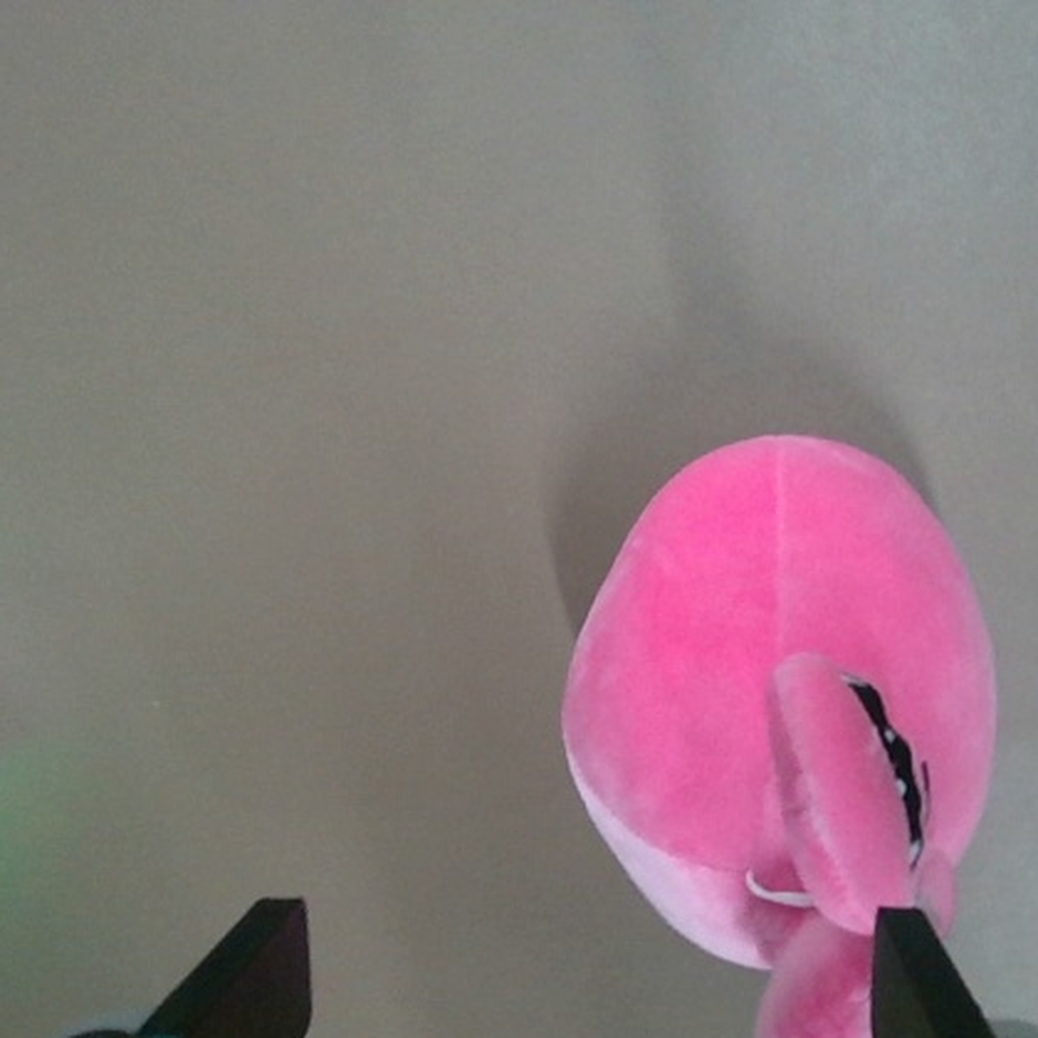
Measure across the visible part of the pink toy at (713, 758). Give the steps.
Physical size ≈ 13.4 cm
Edges: (564, 719), (973, 828)
Apparent size = √((973 - 564)² + (828 - 719)²) = 423 px
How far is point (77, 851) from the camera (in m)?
0.496
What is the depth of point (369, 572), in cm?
41.9
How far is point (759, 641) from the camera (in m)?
0.251
